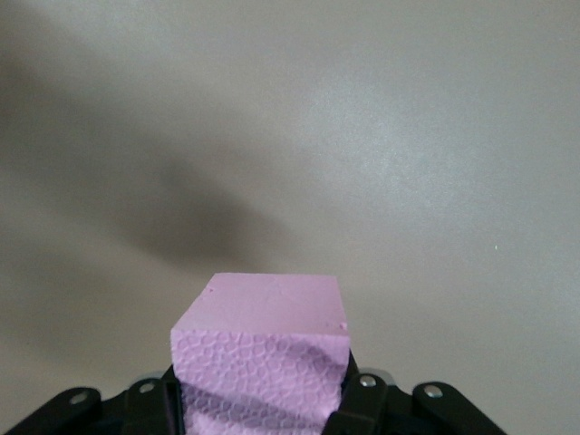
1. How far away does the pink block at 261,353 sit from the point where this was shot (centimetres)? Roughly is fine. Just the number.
12
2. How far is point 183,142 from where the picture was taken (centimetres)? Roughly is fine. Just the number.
30
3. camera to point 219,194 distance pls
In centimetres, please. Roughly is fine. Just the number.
30
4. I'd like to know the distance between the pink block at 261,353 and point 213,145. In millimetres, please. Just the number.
217
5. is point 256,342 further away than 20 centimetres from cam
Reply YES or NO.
NO.
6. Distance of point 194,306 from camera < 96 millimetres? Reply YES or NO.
NO.
